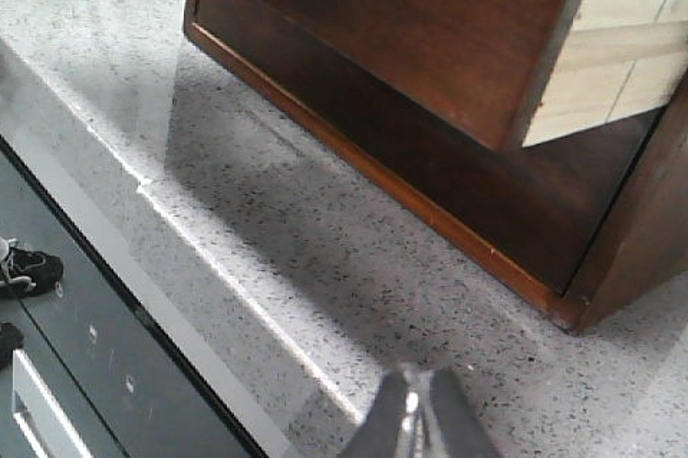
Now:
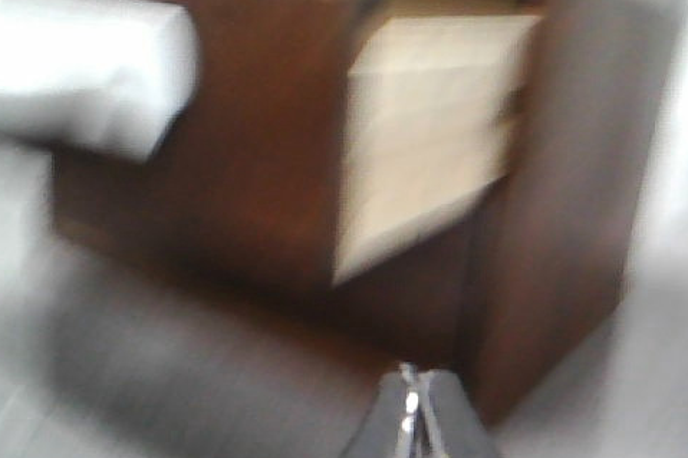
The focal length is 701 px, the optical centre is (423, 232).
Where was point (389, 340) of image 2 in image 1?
[504, 223]
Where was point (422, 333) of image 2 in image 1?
[540, 227]
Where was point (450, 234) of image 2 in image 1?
[602, 138]
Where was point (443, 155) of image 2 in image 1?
[637, 61]
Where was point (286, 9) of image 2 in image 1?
out of view
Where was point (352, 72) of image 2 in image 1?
out of view
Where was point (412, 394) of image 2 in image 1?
on the gripper
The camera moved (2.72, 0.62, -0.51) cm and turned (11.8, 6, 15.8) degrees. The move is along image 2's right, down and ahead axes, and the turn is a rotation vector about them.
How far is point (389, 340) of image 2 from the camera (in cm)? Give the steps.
In image 1: (504, 223)
Lens distortion: small
Corrected for the turn = (504, 223) rotated by (-11.8, -6, -15.8) degrees = (446, 355)
Shift in x = 446 - 389 = 57 px
Pixels from centre = 446 - 423 = 23 px
Depth = (focal length * move right - pixels from centre * move ahead) / shift = (701 * 2.72 - 23 * (-0.51)) / 57 = (1906.72 - (-11.73)) / 57 = 1918.45 / 57 = 33.7 cm
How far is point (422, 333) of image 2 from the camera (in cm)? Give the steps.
In image 1: (540, 227)
Lens distortion: small
Corrected for the turn = (540, 227) rotated by (-11.8, -6, -15.8) degrees = (482, 349)
Shift in x = 482 - 422 = 60 px
Pixels from centre = 482 - 423 = 59 px
Depth = (focal length * move right - pixels from centre * move ahead) / shift = (701 * 2.72 - 59 * (-0.51)) / 60 = (1906.72 - (-30.09)) / 60 = 1936.81 / 60 = 32.3 cm
